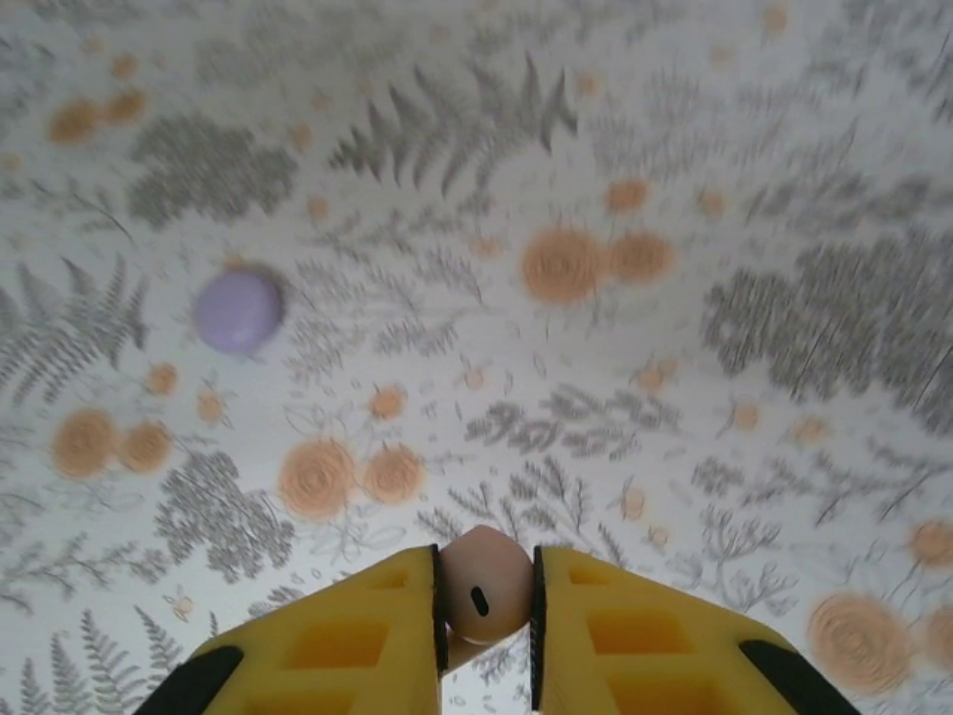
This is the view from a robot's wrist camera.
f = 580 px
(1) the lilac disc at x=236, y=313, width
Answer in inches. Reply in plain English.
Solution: That'd be about 1.9 in.
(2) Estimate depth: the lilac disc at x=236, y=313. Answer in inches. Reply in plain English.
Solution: 12.6 in, roughly.
